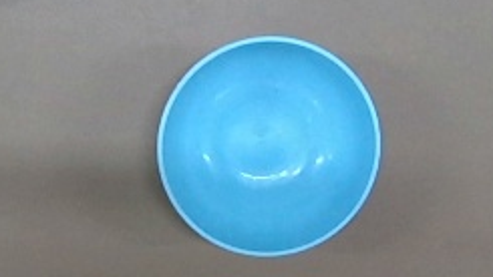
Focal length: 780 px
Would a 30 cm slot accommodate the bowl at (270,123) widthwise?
yes

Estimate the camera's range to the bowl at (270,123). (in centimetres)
51

